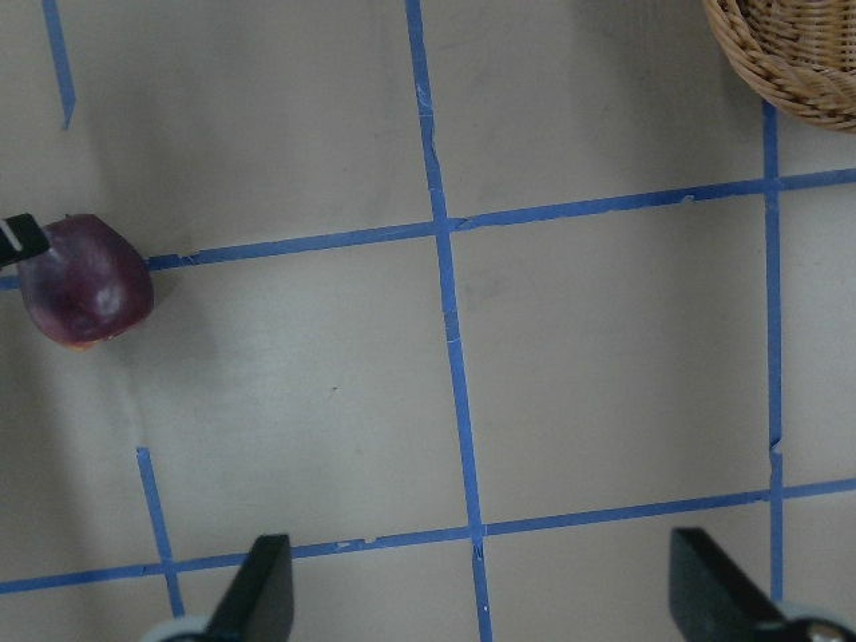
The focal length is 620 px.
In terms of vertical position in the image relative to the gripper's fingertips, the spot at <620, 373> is further up.
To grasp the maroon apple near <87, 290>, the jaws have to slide left.
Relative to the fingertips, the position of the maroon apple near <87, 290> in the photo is higher.
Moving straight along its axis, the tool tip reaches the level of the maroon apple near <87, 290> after 0.235 meters.
